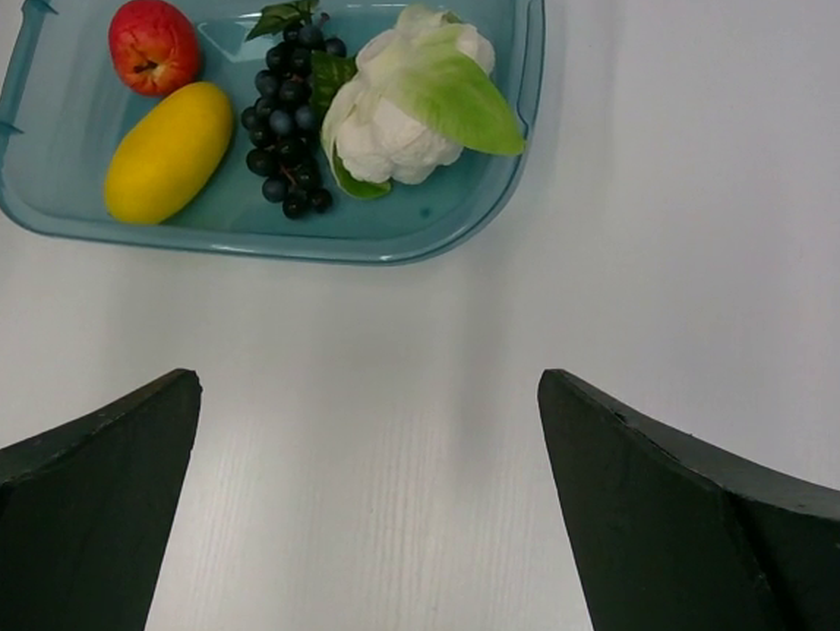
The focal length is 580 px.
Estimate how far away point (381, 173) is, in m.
0.348
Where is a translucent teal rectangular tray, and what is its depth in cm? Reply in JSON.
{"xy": [62, 117], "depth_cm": 43.0}
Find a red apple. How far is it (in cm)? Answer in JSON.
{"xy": [152, 40], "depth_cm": 40.9}
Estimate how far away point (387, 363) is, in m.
0.377
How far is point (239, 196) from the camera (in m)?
0.431
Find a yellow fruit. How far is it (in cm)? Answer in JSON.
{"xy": [166, 158], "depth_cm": 38.9}
